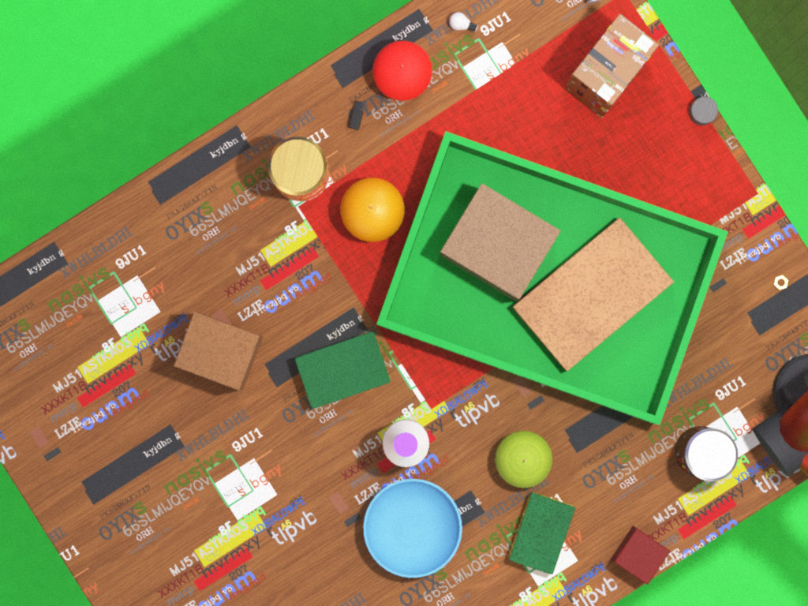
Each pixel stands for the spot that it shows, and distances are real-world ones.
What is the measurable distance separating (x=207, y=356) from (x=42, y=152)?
35.24 inches

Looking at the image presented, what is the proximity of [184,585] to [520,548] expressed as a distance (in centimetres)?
43.8

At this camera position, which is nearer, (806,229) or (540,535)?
(540,535)

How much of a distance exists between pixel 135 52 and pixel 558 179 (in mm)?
1020

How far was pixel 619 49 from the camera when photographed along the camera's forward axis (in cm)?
286.1

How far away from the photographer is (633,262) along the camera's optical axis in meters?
2.970

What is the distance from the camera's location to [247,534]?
2.997m

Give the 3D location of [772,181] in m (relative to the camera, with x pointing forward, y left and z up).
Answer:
(3.697, -0.589, 0.194)

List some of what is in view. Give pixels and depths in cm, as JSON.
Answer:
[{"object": "box", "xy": [218, 351], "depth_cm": 292.8}]

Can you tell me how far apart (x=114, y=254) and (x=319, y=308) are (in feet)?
0.902

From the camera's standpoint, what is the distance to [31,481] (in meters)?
2.999

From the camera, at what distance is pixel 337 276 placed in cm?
300.6

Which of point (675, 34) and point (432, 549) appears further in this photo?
point (675, 34)

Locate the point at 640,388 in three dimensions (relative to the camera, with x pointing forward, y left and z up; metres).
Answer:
(2.997, -0.306, -0.111)

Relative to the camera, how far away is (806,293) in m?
3.004

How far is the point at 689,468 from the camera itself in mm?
2880

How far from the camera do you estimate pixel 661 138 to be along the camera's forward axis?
9.874ft
